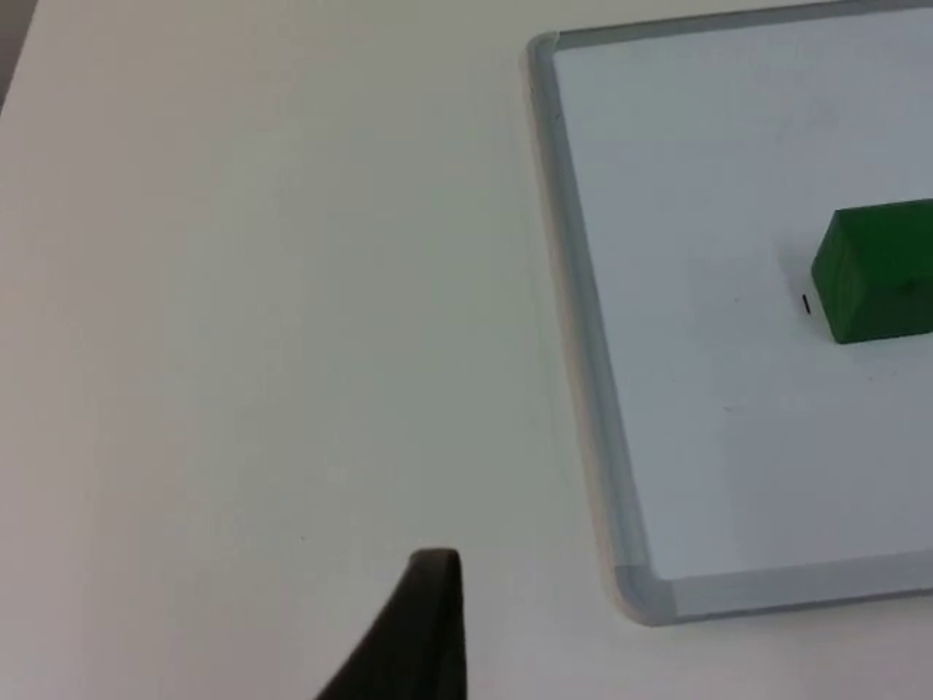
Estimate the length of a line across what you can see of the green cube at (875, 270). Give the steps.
Actual size ≈ 6.7 cm
Endpoints: (868, 205), (883, 339)
Size in the image = sqrt((883 - 868)^2 + (339 - 205)^2) = 135 px
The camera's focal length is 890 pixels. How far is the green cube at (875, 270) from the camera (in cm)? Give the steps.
Distance = focal length * actual size / size in the image = 890 * 6.7 / 135 = 44.2 cm
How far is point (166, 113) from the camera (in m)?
0.577
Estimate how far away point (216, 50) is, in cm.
60.8
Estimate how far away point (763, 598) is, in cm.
39.0
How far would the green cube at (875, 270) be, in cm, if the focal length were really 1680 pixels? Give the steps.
Distance = focal length * actual size / size in the image = 1680 * 6.7 / 135 = 83.4 cm
